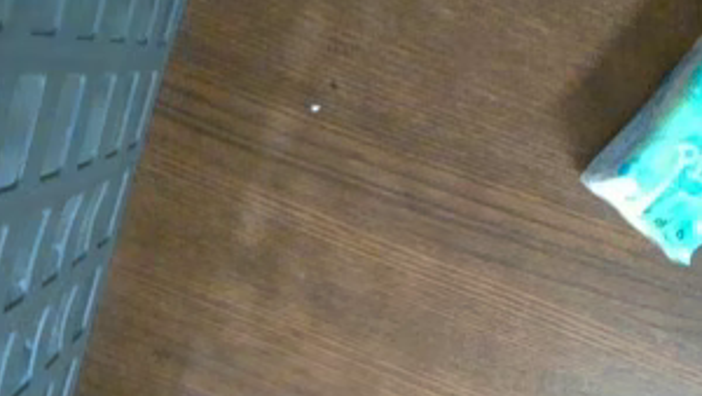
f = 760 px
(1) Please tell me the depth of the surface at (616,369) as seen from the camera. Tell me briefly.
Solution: Estimated at 31cm.
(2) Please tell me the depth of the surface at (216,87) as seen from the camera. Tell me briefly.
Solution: Estimated at 32cm.
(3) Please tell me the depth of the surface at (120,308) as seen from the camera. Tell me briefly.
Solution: Estimated at 34cm.
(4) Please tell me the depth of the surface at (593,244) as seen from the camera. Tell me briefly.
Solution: Estimated at 31cm.
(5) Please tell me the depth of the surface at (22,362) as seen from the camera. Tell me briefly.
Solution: Estimated at 24cm.
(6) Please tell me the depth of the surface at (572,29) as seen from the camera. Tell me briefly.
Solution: Estimated at 30cm.
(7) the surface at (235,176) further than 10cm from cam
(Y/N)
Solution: Y.
